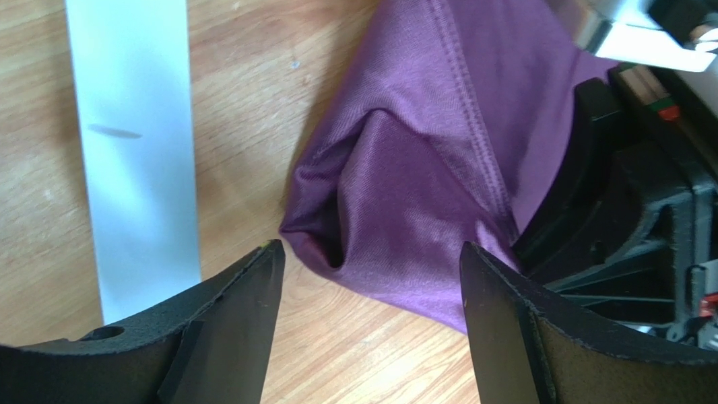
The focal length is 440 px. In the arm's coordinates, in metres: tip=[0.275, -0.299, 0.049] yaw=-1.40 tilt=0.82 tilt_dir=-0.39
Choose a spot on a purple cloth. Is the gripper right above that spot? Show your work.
Purple cloth: pixel (429, 163)
Spot straight below the gripper: (343, 235)
Error right in the picture ≈ 0.042 m
Error up in the picture ≈ 0.025 m
Picture right, in the arm's axes = (cos(yaw), sin(yaw)) = (cos(-1.40), sin(-1.40)) = (0.170, -0.985)
Picture up, in the arm's axes = (-sin(yaw), cos(yaw)) = (0.985, 0.170)
Move = error right · picture right + error up · picture up = 0.042 · (0.170, -0.985) + 0.025 · (0.985, 0.170) = (0.032, -0.037) m
Goal = tip + move = (0.275, -0.299) + (0.032, -0.037) = (0.307, -0.336) m
Length of the move = √(0.032² + (-0.037)²) = 0.049 m
Lined up (within 0.02 m)? 0.049 ≥ 0.02, so no
